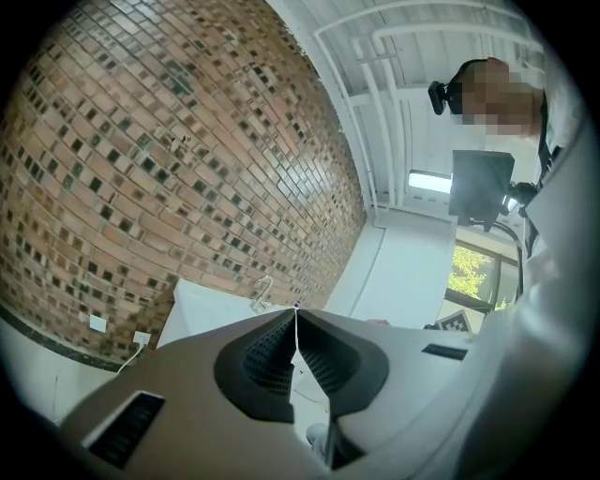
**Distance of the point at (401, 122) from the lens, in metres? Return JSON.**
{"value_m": 0.886}

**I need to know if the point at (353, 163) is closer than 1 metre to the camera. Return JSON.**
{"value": false}

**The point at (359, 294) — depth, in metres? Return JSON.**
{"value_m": 1.769}

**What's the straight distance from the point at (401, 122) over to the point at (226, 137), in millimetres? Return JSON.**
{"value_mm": 1446}

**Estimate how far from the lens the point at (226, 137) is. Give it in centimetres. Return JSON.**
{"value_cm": 52.4}

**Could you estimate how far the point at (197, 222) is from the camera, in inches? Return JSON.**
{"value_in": 21.7}

